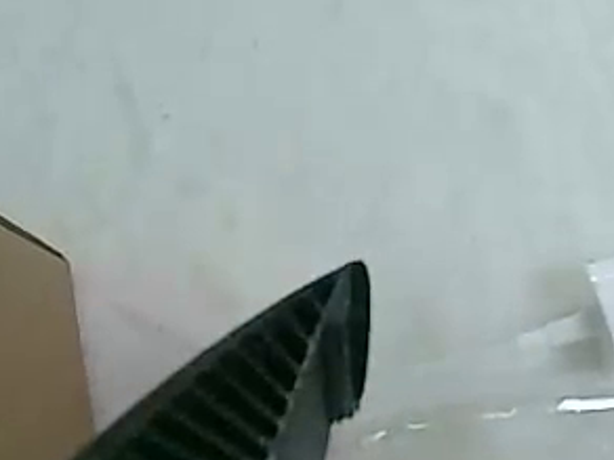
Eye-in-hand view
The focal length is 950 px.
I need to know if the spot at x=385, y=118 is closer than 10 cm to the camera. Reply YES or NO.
NO
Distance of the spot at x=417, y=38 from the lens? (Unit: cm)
23.9
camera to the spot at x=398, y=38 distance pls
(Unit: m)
0.240
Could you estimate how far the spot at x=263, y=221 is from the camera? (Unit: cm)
23.2
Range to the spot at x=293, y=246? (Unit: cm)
22.8
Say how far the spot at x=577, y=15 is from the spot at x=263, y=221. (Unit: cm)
9.3
